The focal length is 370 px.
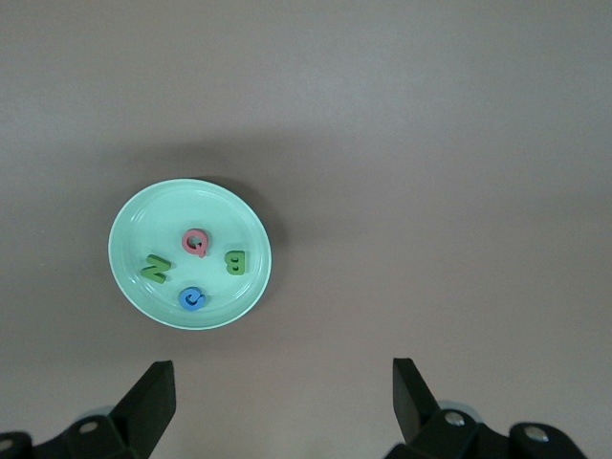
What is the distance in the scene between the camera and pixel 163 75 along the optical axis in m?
0.416

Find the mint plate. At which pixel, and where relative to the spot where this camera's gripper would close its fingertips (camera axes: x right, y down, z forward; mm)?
[143,224], offset (-193, -68, 295)

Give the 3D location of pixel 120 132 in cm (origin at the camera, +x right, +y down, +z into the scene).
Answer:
(-22.0, -11.6, 43.2)

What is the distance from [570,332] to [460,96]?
384 mm

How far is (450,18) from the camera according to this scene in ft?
1.347

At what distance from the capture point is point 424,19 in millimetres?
410

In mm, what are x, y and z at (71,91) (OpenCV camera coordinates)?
(-269, -159, 417)

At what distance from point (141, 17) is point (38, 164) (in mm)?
212

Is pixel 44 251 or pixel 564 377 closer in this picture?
pixel 44 251

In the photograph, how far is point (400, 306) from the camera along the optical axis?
0.513m

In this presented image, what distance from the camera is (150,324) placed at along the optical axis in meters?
0.506

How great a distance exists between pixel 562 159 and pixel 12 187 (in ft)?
2.231

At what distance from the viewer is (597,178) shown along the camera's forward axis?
1.544 feet

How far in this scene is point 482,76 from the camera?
1.409ft

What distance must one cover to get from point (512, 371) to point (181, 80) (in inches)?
23.91

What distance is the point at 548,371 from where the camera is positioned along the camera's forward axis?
556 mm

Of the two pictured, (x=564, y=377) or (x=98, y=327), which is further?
(x=564, y=377)
